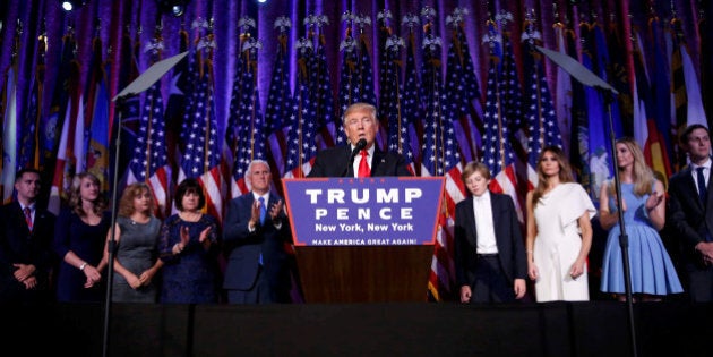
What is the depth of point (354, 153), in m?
2.398
